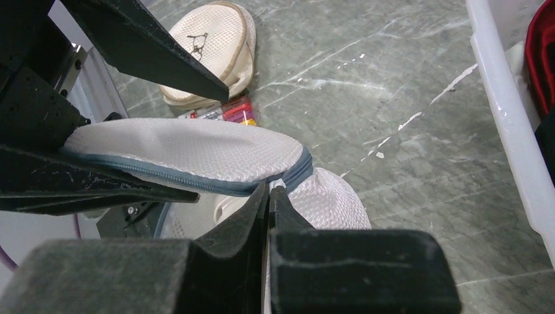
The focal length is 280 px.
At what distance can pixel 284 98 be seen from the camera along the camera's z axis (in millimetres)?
374

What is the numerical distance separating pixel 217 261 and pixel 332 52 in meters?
0.363

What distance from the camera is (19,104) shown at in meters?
0.123

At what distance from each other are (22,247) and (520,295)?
0.613m

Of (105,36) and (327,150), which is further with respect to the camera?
(327,150)

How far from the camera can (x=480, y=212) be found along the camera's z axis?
0.262 meters

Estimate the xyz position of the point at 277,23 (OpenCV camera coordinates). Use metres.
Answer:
(-0.007, -0.193, 0.412)

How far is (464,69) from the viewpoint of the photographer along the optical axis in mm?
300

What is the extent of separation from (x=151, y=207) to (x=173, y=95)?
161 millimetres

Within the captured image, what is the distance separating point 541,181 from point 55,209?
10.88 inches

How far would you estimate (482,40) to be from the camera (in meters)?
0.201

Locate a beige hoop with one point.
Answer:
(210,49)

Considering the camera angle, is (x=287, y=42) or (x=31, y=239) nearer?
(x=287, y=42)

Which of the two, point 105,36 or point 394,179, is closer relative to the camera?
point 105,36

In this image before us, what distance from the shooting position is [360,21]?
36.2 cm

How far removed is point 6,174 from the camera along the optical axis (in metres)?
0.097

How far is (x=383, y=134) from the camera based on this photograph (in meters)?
0.314

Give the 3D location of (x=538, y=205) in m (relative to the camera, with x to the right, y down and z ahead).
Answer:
(0.151, 0.030, 0.166)
